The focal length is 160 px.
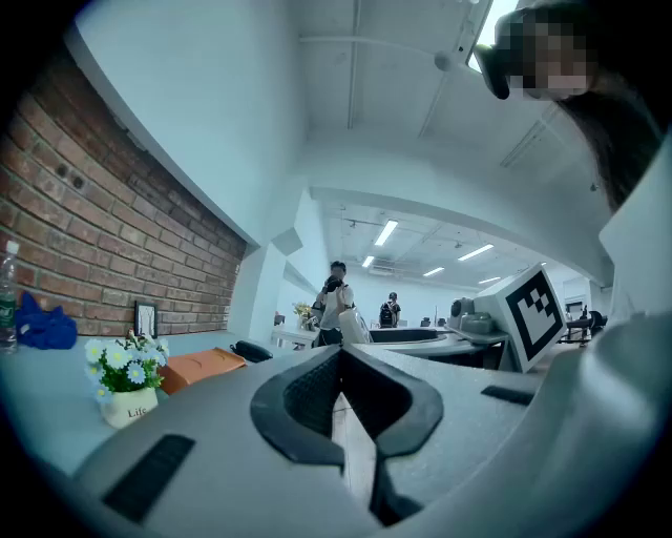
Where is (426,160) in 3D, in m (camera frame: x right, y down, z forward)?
(1.047, -1.263, 1.508)

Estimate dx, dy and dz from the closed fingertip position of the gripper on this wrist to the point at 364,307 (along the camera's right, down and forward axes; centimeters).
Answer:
(81.9, 112.6, 453.5)

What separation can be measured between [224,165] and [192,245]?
43.7 cm

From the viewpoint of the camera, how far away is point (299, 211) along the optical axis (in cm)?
129.9

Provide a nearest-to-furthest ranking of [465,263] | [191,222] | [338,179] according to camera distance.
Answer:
[191,222], [338,179], [465,263]

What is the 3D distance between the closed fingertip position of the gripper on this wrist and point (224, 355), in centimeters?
57.4

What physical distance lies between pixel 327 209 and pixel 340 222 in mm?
514

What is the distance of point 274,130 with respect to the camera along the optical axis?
36.83 inches

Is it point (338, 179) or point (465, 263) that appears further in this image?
point (465, 263)

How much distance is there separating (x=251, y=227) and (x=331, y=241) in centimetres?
361.1

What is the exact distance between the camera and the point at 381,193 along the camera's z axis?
139.5 cm

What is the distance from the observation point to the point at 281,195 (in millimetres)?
1263

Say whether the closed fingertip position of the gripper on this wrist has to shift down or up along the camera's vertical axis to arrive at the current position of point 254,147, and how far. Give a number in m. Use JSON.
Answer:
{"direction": "up", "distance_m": 0.811}

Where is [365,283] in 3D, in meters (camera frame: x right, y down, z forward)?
(0.876, 0.464, 4.792)

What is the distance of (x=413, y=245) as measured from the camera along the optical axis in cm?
413.7

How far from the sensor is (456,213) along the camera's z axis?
4.534ft

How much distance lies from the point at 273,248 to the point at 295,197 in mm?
478

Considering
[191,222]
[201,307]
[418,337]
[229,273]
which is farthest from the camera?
[229,273]

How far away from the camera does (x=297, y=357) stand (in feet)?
0.277

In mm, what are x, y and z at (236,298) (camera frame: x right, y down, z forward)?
(-740, 228, 1049)

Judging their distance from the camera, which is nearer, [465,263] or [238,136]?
[238,136]

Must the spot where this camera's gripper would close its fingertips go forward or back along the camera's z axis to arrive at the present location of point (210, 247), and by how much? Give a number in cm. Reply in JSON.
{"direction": "forward", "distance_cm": 67.6}

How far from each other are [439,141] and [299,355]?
270.9 centimetres

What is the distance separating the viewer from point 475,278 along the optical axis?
4565 mm

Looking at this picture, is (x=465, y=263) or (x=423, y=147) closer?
(x=423, y=147)

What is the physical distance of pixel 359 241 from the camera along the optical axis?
4.356 m

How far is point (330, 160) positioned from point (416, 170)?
935 mm
